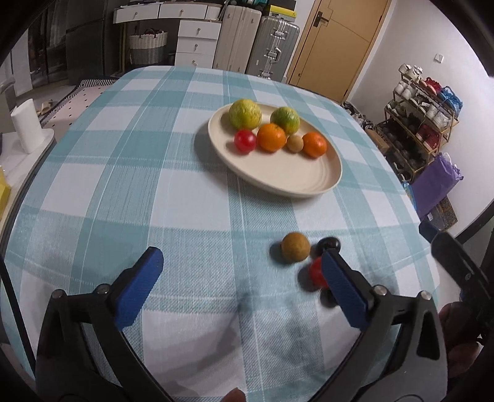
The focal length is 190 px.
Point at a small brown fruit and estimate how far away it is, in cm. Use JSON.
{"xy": [295, 144], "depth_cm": 29.2}
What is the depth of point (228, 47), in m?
1.37
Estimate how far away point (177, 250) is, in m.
0.17
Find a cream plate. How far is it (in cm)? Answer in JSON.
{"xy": [309, 182], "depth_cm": 27.0}
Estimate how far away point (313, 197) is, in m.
0.26
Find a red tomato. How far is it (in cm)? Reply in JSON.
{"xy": [244, 141], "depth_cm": 25.8}
